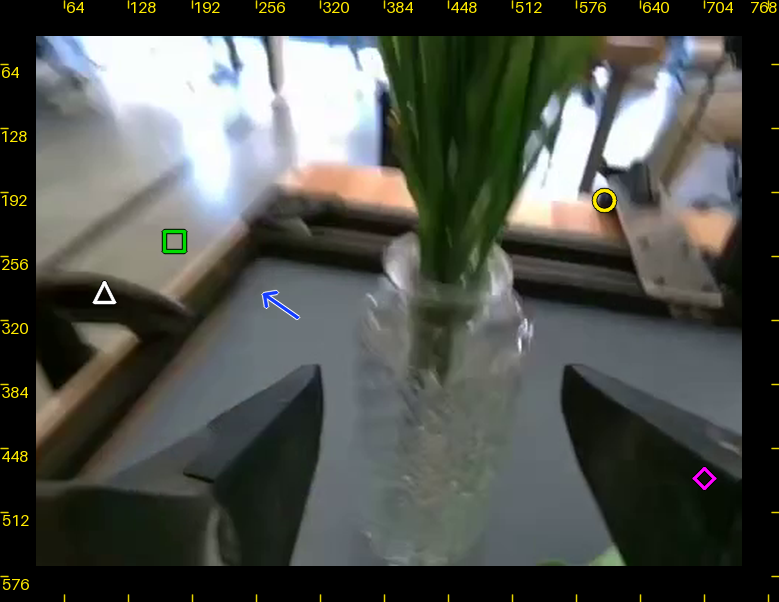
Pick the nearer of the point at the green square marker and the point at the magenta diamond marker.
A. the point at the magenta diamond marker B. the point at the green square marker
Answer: A
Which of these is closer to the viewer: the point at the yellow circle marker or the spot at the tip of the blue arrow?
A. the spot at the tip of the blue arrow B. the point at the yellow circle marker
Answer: A
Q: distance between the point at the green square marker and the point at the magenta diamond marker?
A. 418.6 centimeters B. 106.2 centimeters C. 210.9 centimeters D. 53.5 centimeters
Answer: C
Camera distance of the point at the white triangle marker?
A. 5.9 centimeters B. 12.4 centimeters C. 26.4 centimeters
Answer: C
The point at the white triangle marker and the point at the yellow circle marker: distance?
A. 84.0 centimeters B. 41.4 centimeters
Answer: B
